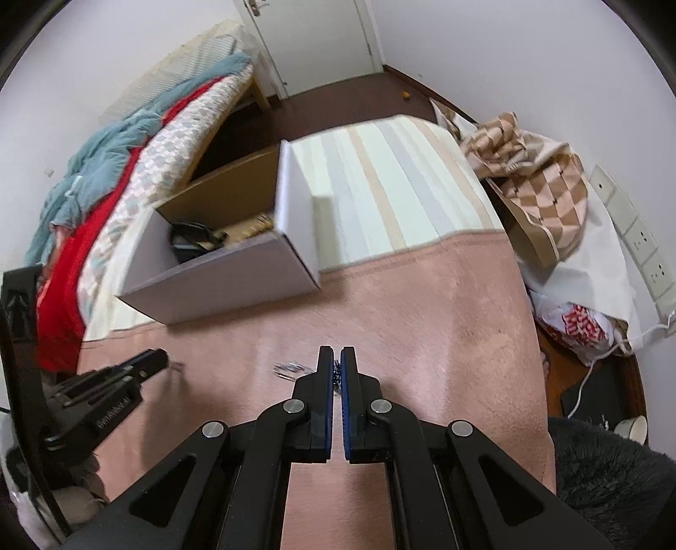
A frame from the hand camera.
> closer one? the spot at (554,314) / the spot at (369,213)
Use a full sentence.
From the camera's viewpoint, the closer of the spot at (554,314) and the spot at (369,213) is the spot at (369,213).
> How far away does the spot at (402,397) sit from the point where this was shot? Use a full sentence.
In this image, the depth of the spot at (402,397) is roughly 15.0 cm.
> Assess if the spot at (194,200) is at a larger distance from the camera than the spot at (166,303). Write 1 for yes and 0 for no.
1
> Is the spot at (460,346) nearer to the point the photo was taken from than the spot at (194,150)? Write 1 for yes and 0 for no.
1
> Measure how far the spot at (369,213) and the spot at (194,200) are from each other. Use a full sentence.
Taking depth into account, the spot at (369,213) and the spot at (194,200) are 18.6 cm apart.
